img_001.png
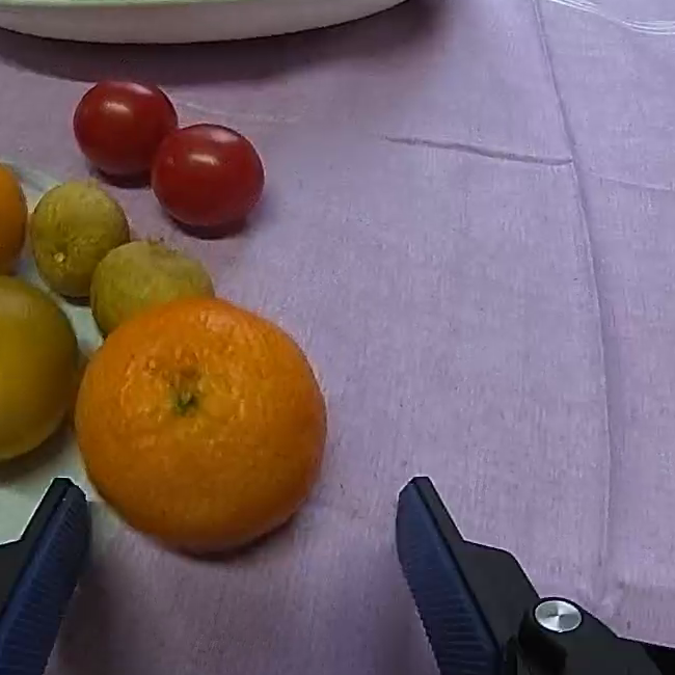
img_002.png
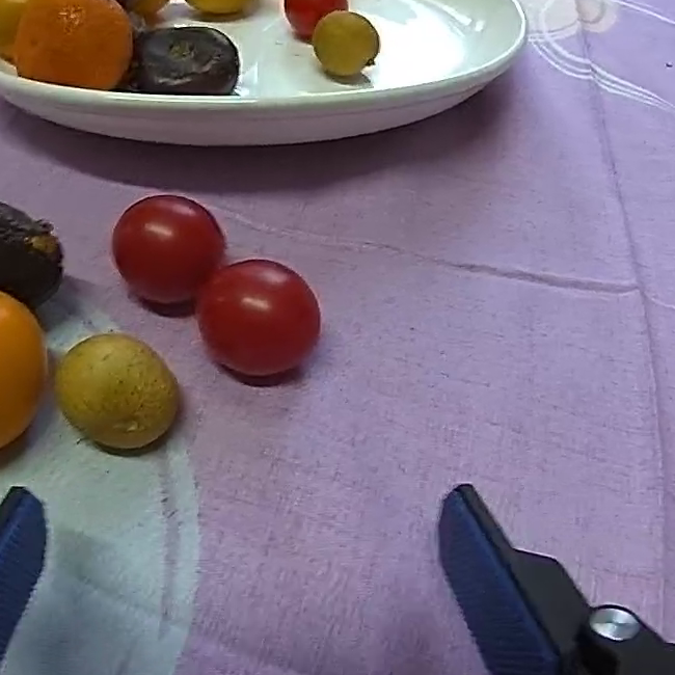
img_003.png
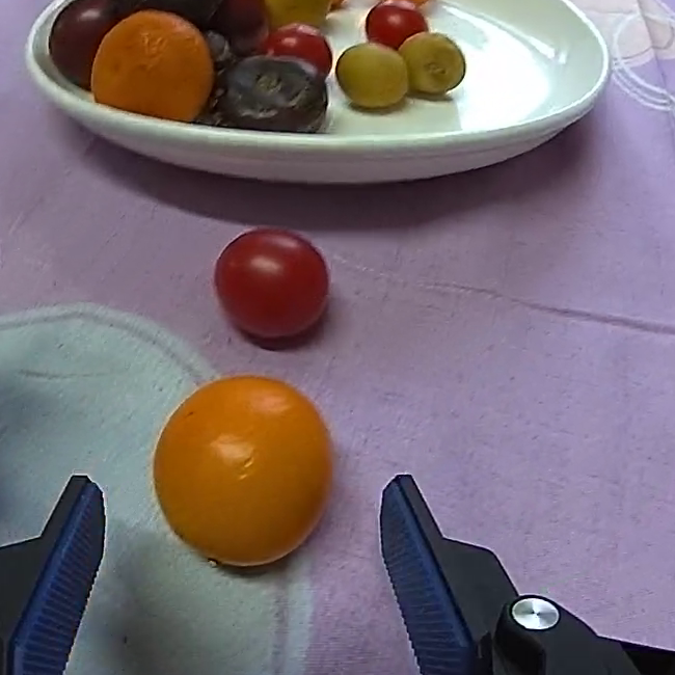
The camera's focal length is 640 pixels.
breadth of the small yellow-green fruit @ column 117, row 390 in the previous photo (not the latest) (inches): 1.1
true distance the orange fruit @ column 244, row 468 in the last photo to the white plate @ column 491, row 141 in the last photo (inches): 4.8
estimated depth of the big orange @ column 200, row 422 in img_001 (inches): 3.9
